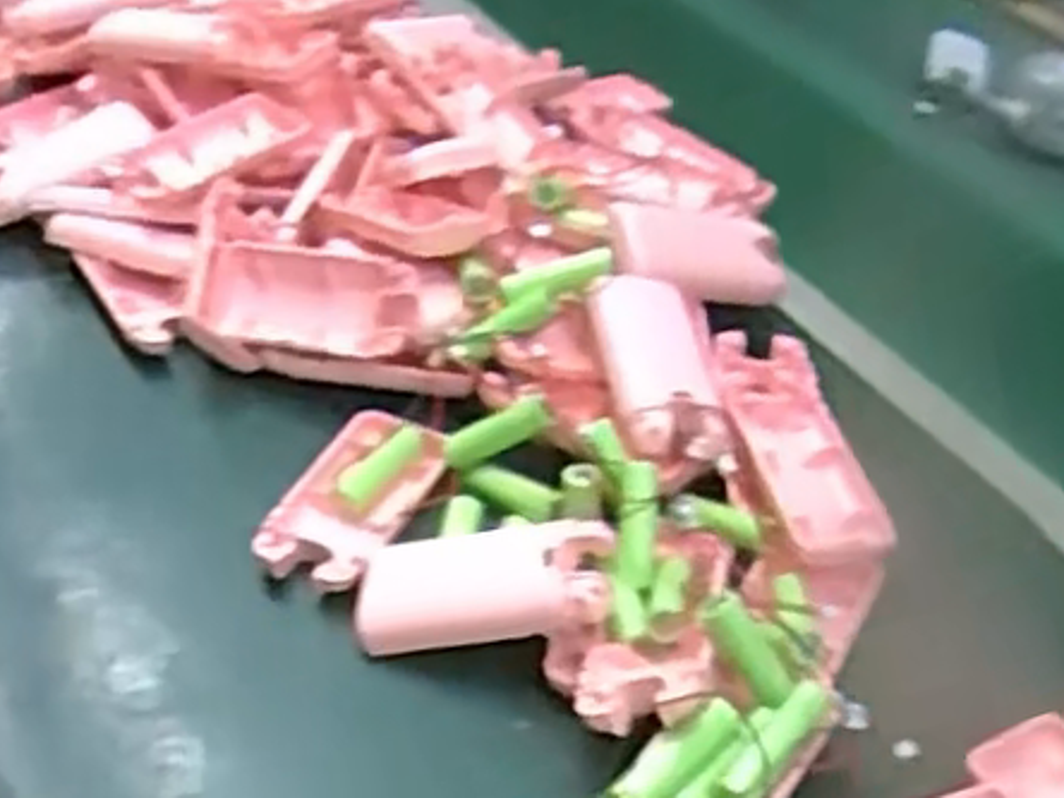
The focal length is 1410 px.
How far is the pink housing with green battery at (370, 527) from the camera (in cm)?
55.3
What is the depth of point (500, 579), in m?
0.49
